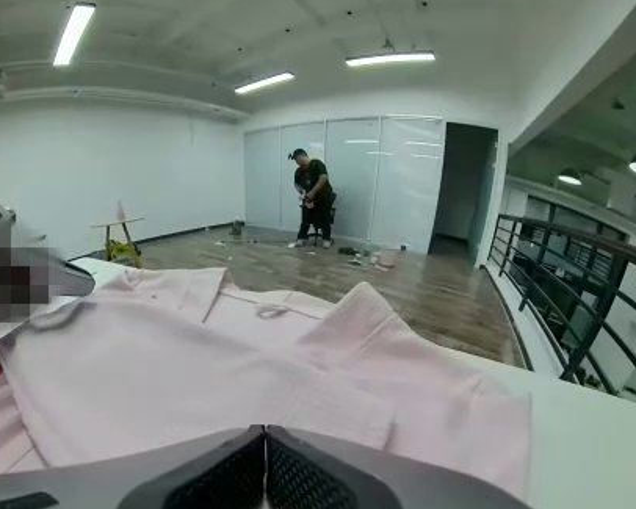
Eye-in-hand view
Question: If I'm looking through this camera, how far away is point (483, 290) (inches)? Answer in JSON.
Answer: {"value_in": 112.7}

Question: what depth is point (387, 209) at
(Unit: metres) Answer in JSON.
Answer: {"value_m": 4.658}

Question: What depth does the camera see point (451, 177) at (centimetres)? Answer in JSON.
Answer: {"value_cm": 504.2}

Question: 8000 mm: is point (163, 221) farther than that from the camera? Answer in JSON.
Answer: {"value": false}

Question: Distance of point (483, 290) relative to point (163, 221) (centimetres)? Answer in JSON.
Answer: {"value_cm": 541.8}

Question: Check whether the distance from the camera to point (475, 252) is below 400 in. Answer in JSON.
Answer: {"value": true}

